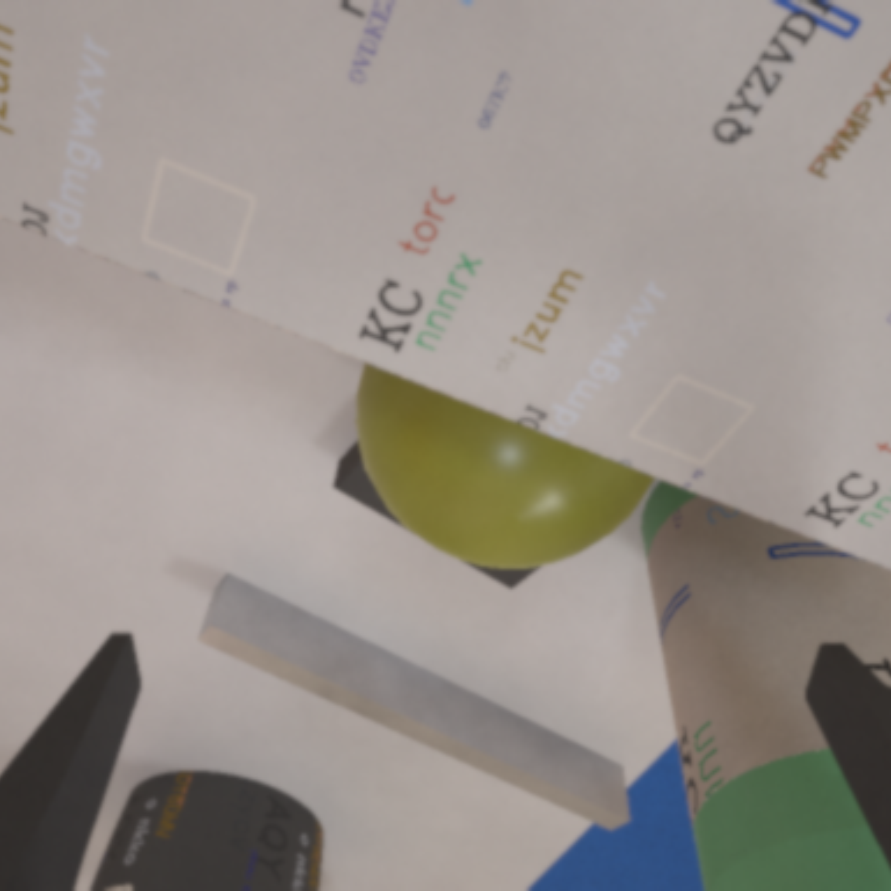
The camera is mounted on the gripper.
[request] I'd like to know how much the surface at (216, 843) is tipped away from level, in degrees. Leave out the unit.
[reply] 87
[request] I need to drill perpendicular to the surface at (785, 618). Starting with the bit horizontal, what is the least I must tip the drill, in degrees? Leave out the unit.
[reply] 0
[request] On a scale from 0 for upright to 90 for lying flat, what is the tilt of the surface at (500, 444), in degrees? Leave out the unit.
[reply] 63
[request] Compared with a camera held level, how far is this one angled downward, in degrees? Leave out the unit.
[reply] 50
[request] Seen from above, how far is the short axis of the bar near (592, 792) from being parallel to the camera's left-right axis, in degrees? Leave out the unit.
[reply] 58
